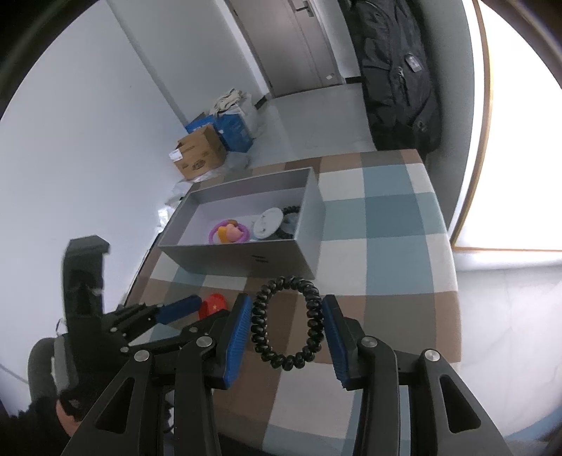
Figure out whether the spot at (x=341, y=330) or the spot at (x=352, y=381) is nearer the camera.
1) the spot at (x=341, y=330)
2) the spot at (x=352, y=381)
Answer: 2
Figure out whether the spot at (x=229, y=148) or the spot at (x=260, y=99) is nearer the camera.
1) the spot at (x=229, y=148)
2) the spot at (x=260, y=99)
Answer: 1
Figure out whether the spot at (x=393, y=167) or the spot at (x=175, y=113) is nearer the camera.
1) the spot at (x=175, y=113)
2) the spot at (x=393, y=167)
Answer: 2
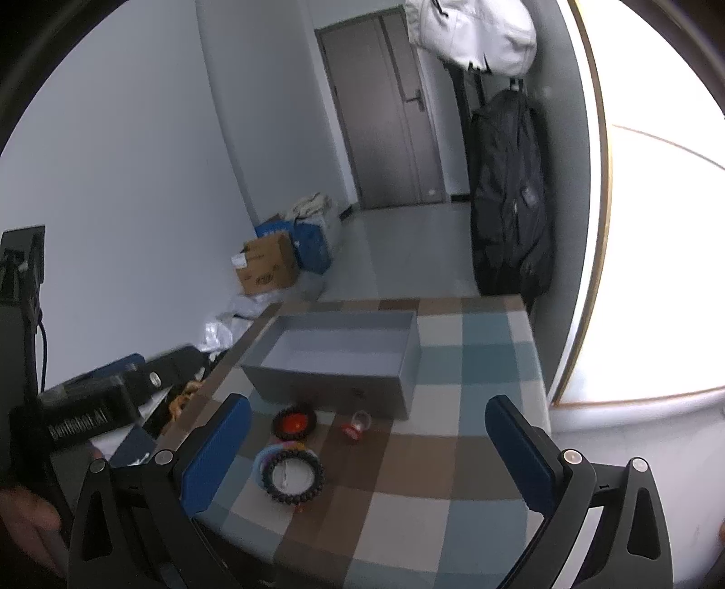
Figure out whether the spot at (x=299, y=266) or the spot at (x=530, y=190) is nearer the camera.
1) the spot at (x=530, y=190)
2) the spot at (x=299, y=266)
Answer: 1
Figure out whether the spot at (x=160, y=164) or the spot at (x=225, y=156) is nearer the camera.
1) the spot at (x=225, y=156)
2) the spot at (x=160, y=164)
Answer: 2
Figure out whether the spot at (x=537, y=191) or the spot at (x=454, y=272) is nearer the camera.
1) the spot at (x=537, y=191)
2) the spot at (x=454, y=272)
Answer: 1
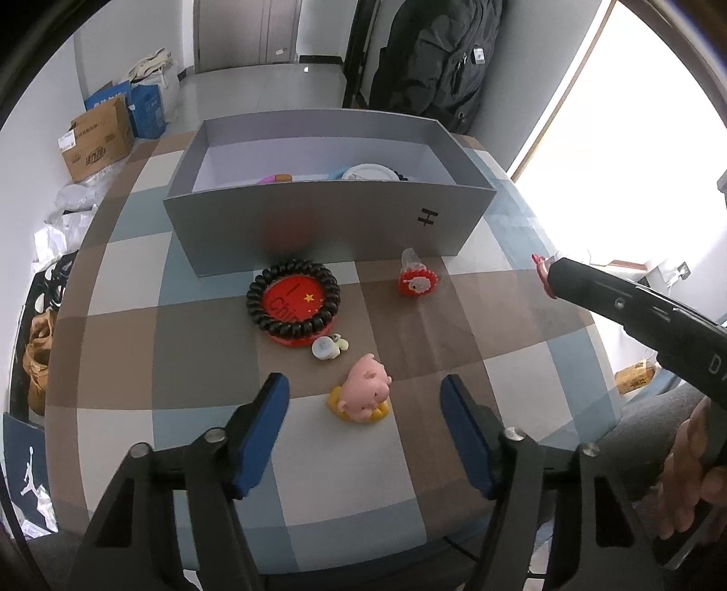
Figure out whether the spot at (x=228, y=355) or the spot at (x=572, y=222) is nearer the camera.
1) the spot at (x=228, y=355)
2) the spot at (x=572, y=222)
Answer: 1
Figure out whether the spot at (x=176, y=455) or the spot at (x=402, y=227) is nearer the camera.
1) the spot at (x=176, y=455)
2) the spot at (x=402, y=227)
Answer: 1
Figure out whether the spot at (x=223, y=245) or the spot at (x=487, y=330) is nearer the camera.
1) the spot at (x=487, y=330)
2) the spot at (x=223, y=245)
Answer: 2
